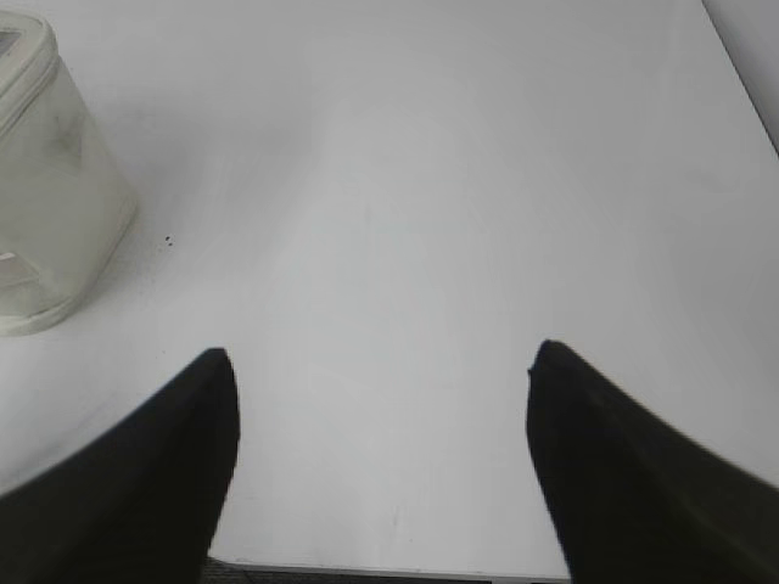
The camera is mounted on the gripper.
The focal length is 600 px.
The straight-line distance between the gripper tips and the bag seen at (55, 207) is 308 mm.
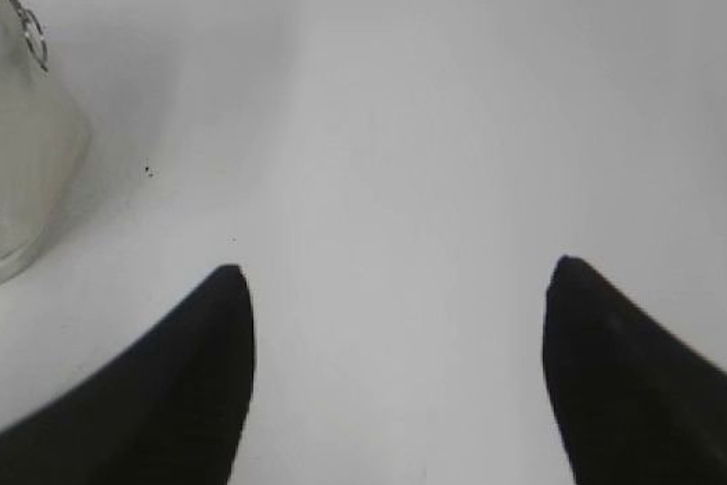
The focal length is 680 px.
The straight-line distance between the gripper tips and the bag seen at (3, 146) is 303 mm.
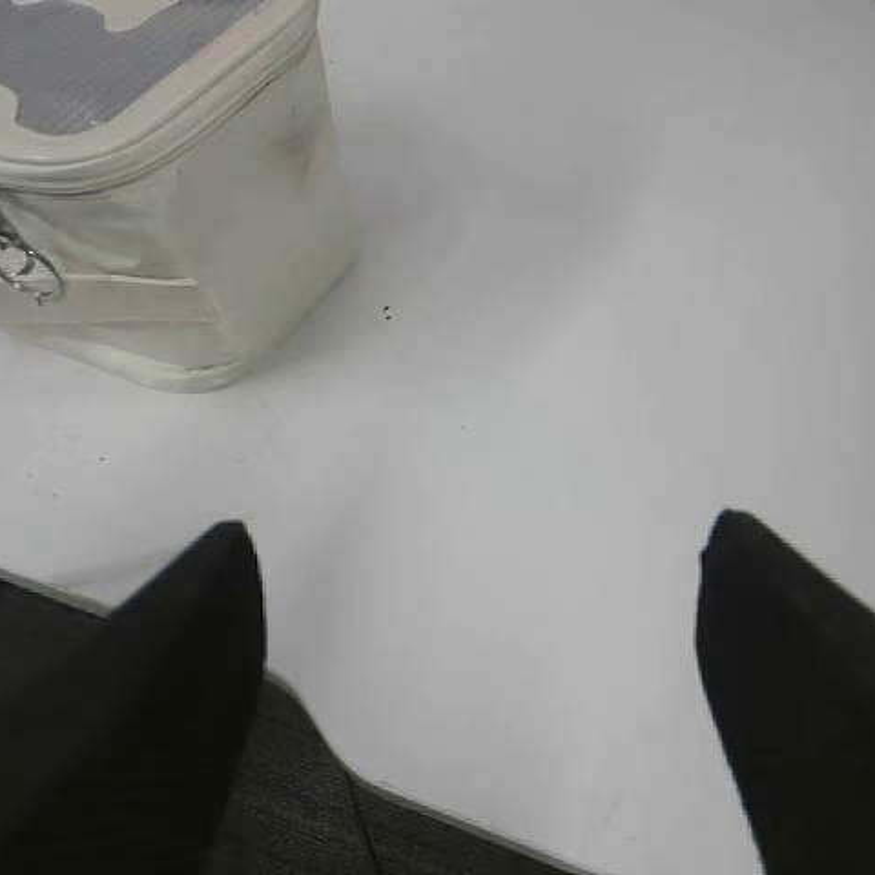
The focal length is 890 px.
The straight-line distance between the gripper tips and the latter seen at (10, 254) is 331 mm.
